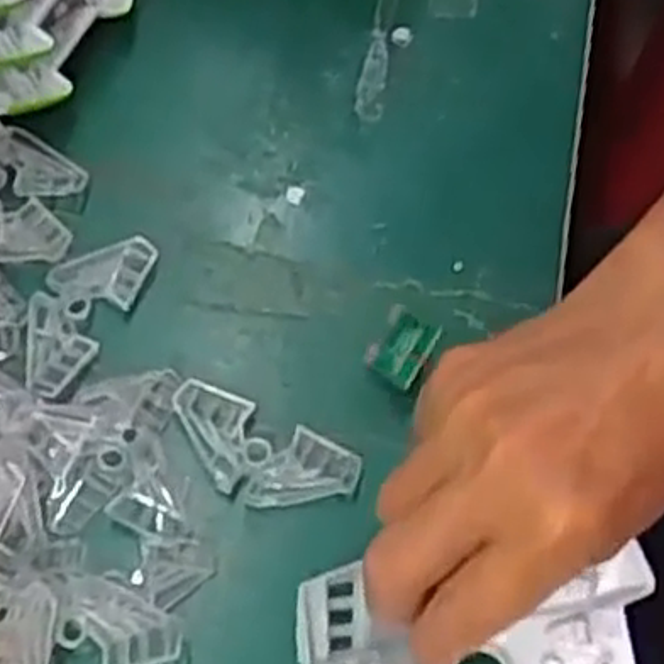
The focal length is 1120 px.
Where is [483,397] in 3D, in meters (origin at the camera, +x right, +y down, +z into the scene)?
(0.042, 0.018, 0.313)

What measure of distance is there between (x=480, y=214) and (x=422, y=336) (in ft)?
0.22

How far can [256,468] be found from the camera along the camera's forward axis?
0.38m

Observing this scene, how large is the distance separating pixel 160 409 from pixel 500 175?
16.2 cm

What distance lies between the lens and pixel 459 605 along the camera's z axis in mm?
320

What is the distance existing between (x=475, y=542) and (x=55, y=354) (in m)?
0.17

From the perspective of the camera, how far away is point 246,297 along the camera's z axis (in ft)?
1.36

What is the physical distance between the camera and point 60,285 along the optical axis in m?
0.41

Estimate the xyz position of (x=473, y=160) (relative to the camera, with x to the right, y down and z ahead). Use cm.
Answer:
(5.6, -6.8, 44.4)

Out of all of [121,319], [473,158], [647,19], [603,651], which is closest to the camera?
[603,651]

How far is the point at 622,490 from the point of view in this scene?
0.984 feet

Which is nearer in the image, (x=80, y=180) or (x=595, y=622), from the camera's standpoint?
(x=595, y=622)

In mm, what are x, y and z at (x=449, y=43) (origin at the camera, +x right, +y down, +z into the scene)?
(49, -121, 467)

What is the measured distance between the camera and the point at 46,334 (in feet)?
1.31

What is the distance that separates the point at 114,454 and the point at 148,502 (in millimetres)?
20

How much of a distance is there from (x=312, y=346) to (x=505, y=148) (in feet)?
0.38

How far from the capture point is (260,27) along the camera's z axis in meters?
0.47

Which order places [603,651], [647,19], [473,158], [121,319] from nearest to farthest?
[603,651] → [121,319] → [473,158] → [647,19]

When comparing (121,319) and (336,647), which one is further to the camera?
(121,319)

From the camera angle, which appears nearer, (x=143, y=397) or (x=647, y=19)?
(x=143, y=397)

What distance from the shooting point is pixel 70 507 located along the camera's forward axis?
1.235 feet

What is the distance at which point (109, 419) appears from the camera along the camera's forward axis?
0.39m

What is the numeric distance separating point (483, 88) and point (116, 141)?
15.1 centimetres
